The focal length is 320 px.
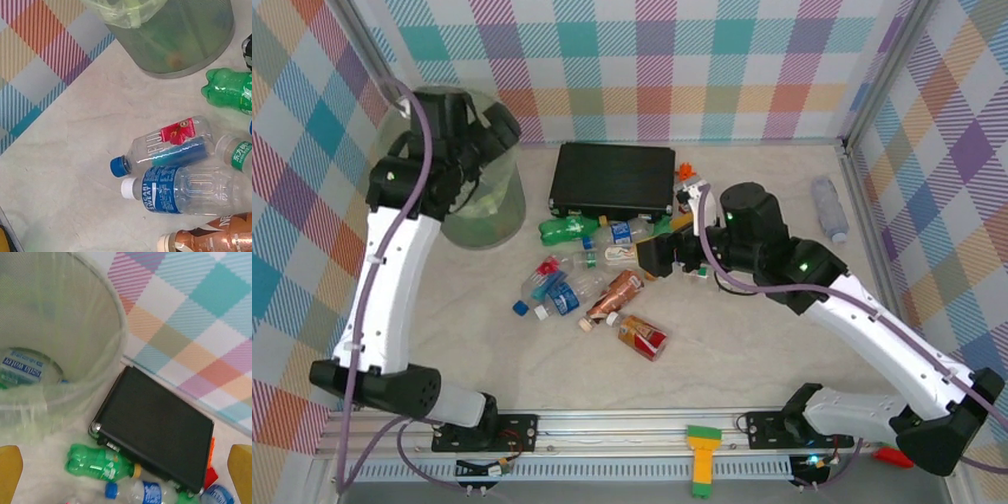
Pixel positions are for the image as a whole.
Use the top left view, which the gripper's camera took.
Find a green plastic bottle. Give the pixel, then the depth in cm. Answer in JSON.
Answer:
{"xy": [250, 92], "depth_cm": 41.5}

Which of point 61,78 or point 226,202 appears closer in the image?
point 226,202

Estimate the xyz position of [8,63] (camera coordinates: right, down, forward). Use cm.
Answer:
(-24.8, -13.3, 69.3)

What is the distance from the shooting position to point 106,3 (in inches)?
17.68

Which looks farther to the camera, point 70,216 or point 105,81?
point 105,81

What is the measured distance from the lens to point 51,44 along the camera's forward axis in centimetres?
72.9

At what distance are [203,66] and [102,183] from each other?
0.270 m

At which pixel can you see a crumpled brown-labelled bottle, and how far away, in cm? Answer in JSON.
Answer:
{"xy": [242, 239], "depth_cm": 32.0}

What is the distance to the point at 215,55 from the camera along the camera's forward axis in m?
0.549

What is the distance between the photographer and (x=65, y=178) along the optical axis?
1.892 ft

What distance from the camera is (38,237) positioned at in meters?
0.533

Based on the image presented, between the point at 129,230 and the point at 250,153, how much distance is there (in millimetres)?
204

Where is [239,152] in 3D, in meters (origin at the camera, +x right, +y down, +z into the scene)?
(0.144, 0.034, 0.387)

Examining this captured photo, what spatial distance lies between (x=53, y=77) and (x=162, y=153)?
0.423m

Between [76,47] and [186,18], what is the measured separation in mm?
363

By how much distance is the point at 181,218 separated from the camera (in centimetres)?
42.9

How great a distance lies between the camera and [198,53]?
530 mm

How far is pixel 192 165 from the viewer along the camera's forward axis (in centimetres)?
40.9

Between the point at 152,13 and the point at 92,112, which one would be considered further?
the point at 92,112
